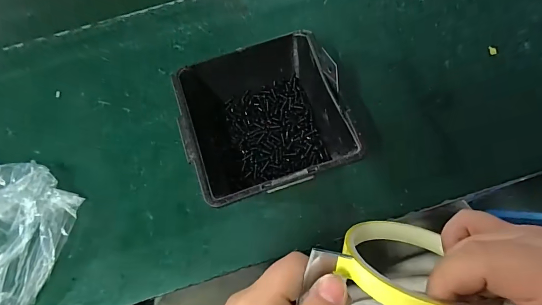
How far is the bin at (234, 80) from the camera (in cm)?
28.2
